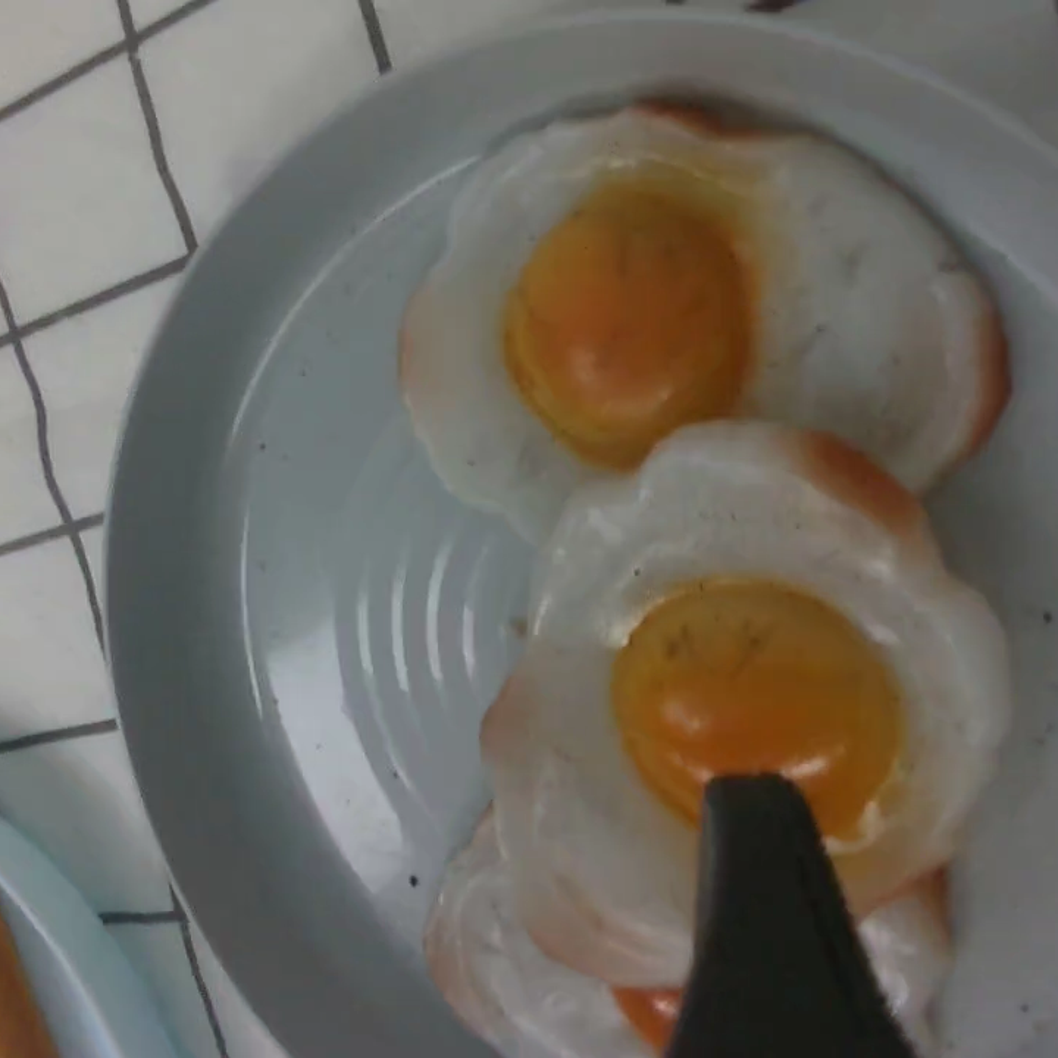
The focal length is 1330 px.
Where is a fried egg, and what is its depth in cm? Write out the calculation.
Pixel: (695, 274)
Edge pixels: (401, 346), (973, 274)
Size in the image = √((973 - 401)² + (346 - 274)²) = 577 px
True size ≈ 8.5 cm
Distance = focal length · true size / size in the image = 1330 · 8.5 / 577 = 19.6 cm
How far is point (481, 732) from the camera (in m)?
0.205
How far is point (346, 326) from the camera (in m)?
0.222
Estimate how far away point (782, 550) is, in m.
0.178
